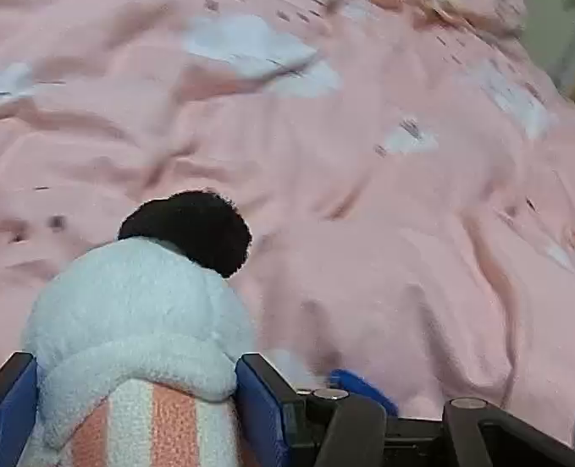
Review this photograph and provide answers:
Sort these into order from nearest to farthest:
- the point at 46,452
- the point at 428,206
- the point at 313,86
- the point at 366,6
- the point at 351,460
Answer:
the point at 351,460, the point at 46,452, the point at 428,206, the point at 313,86, the point at 366,6

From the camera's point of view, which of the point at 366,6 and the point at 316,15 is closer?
the point at 316,15

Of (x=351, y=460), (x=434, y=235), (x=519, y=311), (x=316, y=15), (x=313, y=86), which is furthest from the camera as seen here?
(x=316, y=15)

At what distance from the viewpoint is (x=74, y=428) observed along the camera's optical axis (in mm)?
129

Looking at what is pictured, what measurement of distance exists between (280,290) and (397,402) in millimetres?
97

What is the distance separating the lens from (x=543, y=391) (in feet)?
1.075

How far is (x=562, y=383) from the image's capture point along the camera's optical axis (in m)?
0.331

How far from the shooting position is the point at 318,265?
0.392 metres

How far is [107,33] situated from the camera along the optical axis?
56.3 cm

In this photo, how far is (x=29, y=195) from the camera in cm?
37.8

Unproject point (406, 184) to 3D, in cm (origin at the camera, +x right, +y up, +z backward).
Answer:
(12.2, 4.8, -63.4)

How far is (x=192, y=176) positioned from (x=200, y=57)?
15.9 centimetres

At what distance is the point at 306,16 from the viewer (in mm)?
816

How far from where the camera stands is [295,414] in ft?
0.377

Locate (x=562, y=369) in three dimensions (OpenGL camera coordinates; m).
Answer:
(0.164, -0.077, -0.339)

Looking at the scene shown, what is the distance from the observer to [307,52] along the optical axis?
30.60 inches

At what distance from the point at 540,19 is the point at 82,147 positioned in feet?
6.659

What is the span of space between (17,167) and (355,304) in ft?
0.814

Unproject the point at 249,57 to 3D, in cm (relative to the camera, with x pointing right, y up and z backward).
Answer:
(-3.8, 19.3, -68.0)

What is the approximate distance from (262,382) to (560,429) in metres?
0.254

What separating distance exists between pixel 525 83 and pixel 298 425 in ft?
3.509

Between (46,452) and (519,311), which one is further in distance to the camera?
(519,311)

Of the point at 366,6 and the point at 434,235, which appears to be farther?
the point at 366,6
